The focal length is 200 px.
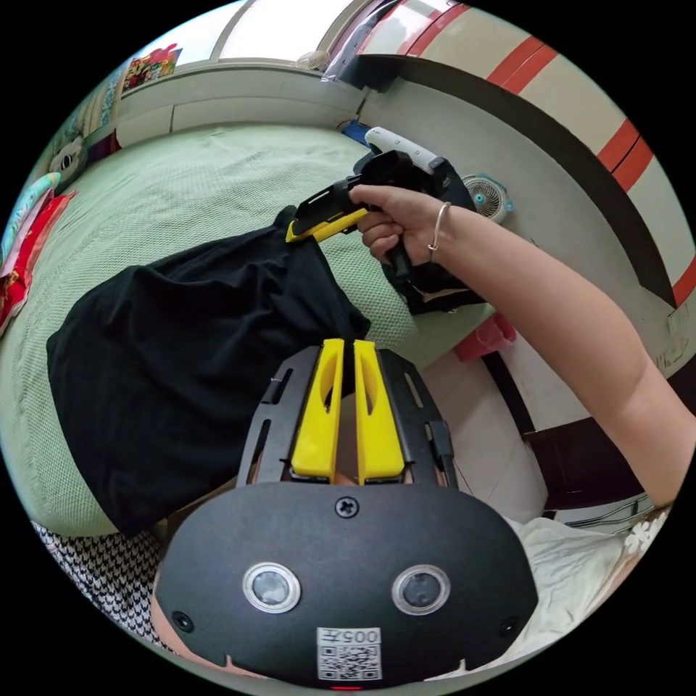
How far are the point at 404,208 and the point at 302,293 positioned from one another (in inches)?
6.02

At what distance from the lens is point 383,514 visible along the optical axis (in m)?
0.045

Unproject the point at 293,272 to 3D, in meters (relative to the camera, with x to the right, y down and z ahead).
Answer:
(-0.079, -0.110, 0.256)

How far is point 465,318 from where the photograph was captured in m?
0.432

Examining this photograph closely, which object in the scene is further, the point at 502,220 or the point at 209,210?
the point at 502,220

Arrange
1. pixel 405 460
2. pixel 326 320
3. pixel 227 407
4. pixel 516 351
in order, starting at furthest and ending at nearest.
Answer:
pixel 516 351
pixel 326 320
pixel 227 407
pixel 405 460

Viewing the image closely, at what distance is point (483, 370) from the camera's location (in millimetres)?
1150

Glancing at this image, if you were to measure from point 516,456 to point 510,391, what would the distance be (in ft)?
1.626

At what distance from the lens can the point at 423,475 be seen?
0.060m

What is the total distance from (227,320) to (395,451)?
0.237 metres

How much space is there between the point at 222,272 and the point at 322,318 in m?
0.160

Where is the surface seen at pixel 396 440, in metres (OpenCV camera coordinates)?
(0.017, 0.033, 0.072)

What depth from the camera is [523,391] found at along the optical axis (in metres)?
1.001

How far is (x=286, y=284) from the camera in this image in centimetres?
25.3

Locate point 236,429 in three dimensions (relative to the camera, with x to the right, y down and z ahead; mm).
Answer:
(-124, 80, 190)

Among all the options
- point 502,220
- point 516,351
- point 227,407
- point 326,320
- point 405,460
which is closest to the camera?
point 405,460

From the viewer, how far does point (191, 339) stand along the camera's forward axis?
0.195 metres

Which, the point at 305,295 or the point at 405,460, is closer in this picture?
the point at 405,460

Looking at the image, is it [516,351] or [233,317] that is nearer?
[233,317]

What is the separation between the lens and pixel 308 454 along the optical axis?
6.7 centimetres

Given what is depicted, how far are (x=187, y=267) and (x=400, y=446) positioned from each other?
1.055 feet

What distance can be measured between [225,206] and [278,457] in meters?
0.446

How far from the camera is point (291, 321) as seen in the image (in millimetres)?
235
